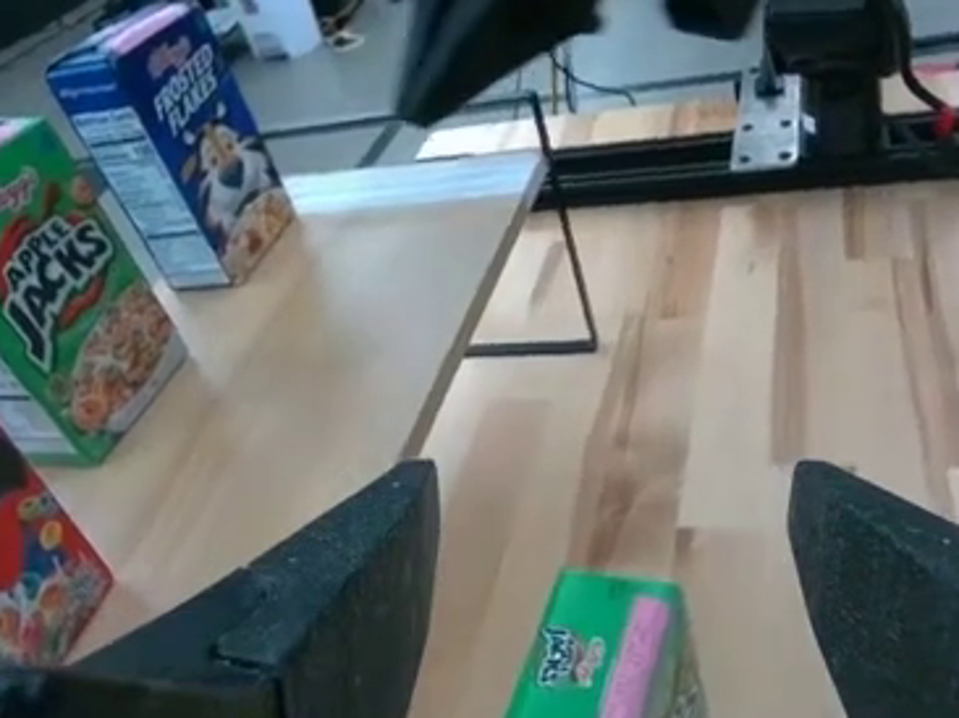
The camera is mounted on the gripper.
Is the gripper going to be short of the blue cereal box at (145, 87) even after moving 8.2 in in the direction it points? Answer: yes
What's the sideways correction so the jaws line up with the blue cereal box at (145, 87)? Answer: left: 0.186 m
